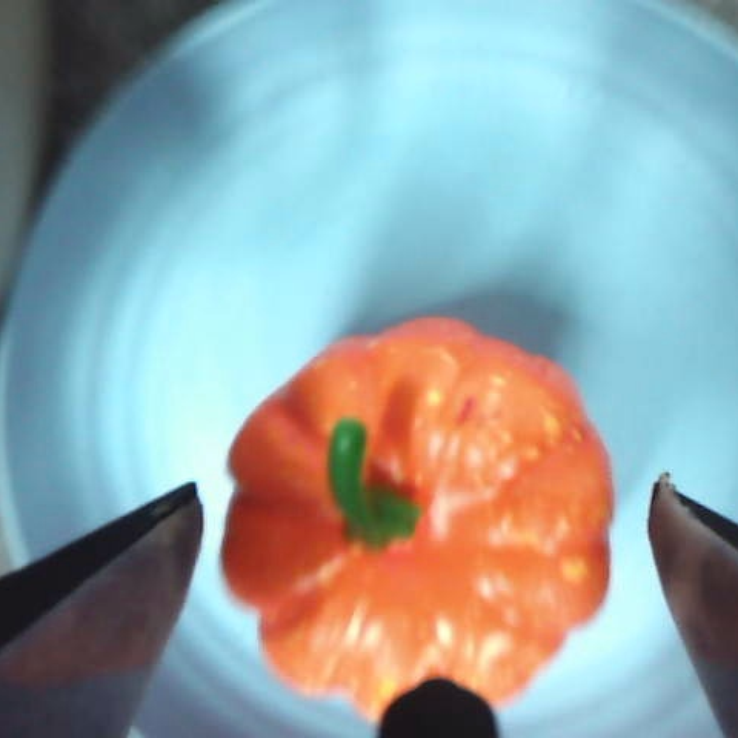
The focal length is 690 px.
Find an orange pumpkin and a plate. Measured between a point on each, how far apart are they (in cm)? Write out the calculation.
Orange pumpkin: at (440, 549), depth: about 12.2 cm
Plate: at (585, 177), depth: about 16.6 cm
Gap across the image: about 8.5 cm
Depth gap = 16.6 - 12.2 = 4.4 cm
Total distance = sqrt(gap across the image^2 + depth gap^2) = sqrt(8.5^2 + 4.4^2) = 9.6 cm
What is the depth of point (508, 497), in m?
0.119
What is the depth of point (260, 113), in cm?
16.1
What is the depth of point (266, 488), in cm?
12.5
